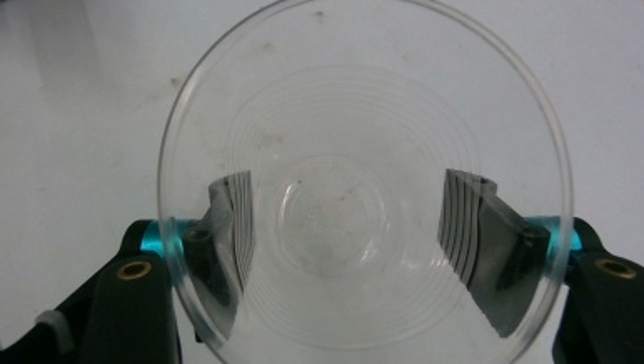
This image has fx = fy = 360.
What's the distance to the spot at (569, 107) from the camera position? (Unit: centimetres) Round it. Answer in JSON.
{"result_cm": 25}
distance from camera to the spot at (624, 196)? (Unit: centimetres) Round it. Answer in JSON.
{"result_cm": 23}
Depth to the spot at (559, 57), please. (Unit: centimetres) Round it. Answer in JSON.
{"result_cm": 27}
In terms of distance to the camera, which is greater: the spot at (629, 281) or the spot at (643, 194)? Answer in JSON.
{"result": "spot at (643, 194)"}
